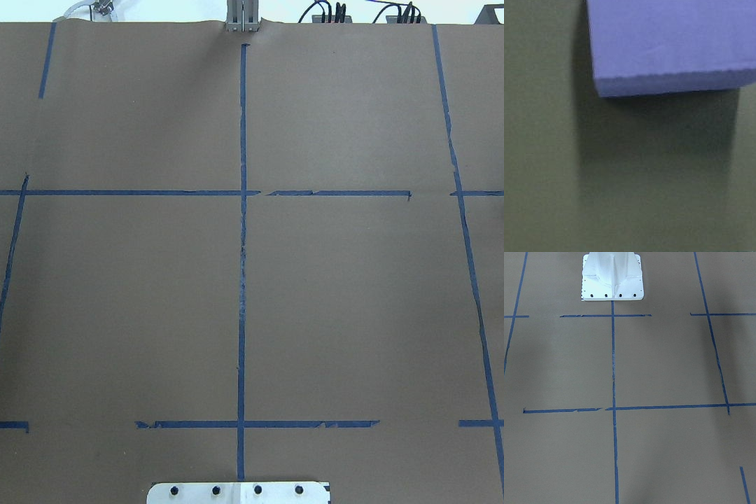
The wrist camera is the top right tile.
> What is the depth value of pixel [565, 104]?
7.3 in
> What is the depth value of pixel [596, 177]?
7.3 in
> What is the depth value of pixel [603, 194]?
7.3 in
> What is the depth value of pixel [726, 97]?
7.4 in
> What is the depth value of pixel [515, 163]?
7.2 in
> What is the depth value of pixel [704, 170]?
7.4 in
